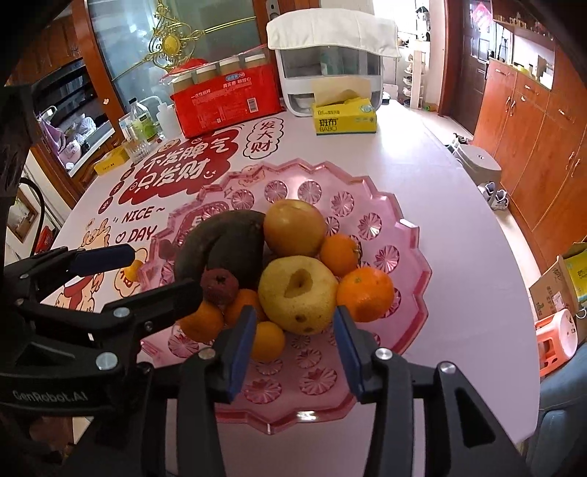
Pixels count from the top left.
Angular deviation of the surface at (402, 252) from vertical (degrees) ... 43 deg
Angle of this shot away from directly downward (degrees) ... 39 deg
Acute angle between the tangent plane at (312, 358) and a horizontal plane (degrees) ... 37 deg
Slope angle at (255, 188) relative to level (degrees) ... 50 deg
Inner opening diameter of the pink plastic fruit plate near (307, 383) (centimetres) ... 25.8 cm
